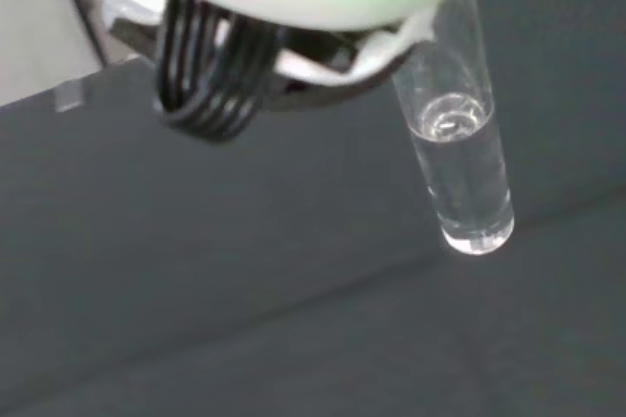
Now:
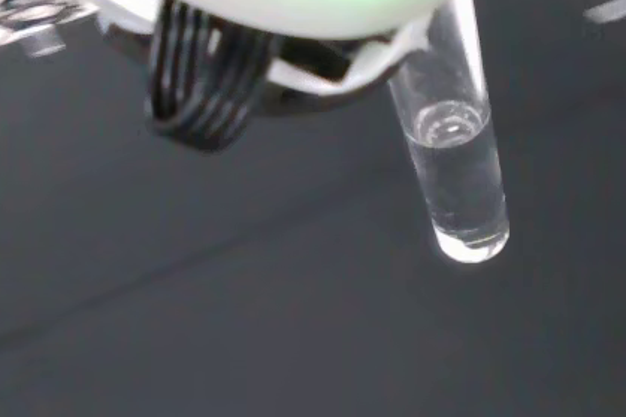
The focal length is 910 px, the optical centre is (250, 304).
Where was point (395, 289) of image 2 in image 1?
out of view
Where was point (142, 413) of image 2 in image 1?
[557, 365]
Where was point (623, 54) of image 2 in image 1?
out of view
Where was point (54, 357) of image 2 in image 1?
[449, 299]
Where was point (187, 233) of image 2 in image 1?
[590, 176]
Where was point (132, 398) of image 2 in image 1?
[543, 348]
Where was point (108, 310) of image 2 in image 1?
[504, 253]
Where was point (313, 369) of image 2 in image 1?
out of view
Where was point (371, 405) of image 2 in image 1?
out of view
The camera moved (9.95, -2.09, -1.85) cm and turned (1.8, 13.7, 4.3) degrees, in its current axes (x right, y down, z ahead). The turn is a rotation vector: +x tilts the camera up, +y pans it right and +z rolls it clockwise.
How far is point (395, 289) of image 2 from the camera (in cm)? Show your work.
Match in image 1: out of view, so can't triangulate
Depth: about 52.4 cm
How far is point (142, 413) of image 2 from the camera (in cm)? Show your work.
Match in image 1: (557, 365)
Lens distortion: small
Without the rotation = (557, 365) rotated by (-1.8, -13.7, -4.3) degrees = (334, 376)
Disparity in x = 334 - 142 = 192 px
Pixels from centre = 334 - 250 = 84 px
Depth = (focal length * move right - pixels from centre * move ahead) / disparity = (910 * 9.95 - 84 * (-1.85)) / 192 = (9054.5 - (-155.4)) / 192 = 9209.9 / 192 = 48.0 cm
